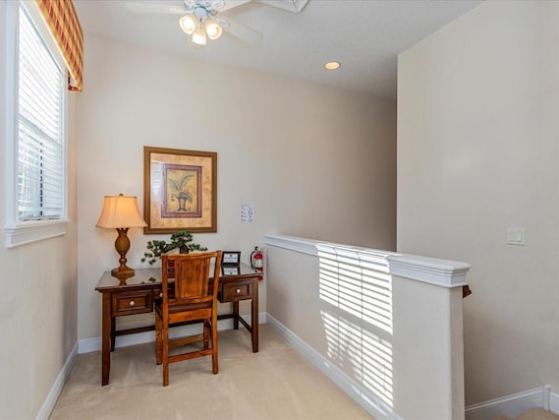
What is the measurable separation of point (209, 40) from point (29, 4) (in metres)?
1.52

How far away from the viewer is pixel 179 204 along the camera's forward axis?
3.16 m

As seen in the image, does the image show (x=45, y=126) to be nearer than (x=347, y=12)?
Yes

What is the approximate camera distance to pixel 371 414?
1936mm

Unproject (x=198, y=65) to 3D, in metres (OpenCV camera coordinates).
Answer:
(-0.85, -1.53, 3.28)

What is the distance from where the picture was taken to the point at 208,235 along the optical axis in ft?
10.8

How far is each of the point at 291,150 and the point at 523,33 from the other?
90.8 inches

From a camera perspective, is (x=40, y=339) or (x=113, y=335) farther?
(x=113, y=335)

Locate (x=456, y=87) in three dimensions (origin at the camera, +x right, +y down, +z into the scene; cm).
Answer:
(149, -103, 258)

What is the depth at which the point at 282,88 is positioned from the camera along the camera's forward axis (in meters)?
3.72

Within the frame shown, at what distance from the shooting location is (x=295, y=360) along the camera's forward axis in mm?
2651

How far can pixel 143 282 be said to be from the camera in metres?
2.43

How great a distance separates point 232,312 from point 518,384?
99.2 inches

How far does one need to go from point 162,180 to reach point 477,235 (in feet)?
9.34

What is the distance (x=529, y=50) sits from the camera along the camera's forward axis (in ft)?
6.84

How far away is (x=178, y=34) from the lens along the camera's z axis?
9.32ft

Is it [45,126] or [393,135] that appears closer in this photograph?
[45,126]

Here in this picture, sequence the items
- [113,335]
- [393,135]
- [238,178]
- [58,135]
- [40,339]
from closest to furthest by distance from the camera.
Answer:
[40,339] < [58,135] < [113,335] < [238,178] < [393,135]

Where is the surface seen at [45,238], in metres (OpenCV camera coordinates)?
(-1.42, 0.17, 1.89)

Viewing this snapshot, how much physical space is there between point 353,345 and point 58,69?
287cm

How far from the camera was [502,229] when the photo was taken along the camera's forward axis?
223cm

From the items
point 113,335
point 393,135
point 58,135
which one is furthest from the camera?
point 393,135

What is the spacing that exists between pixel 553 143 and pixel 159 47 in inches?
132
